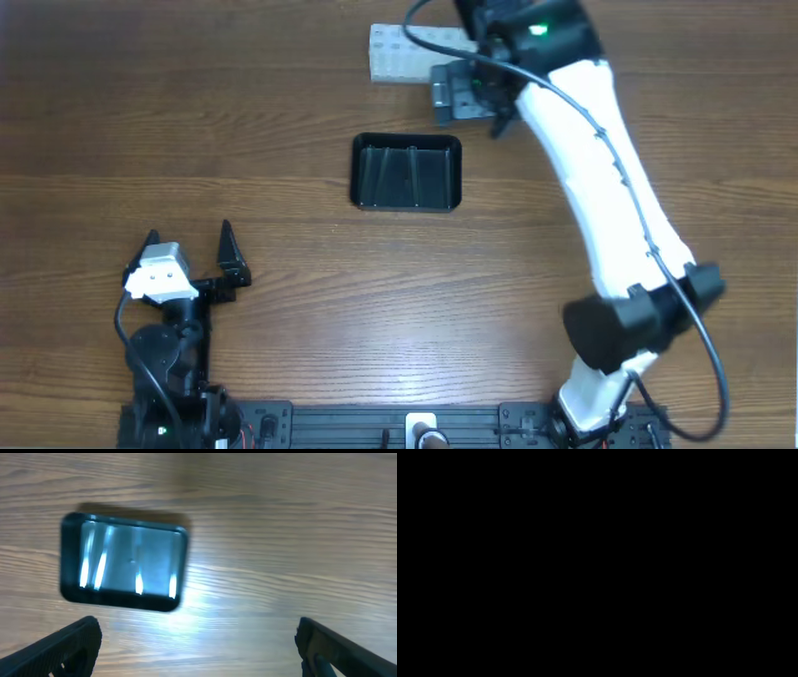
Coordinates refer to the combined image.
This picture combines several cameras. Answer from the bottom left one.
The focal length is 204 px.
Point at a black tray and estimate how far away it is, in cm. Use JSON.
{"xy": [67, 565], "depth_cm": 30.9}
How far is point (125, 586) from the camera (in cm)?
33.8
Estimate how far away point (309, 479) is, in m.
0.329
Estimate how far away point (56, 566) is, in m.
0.330
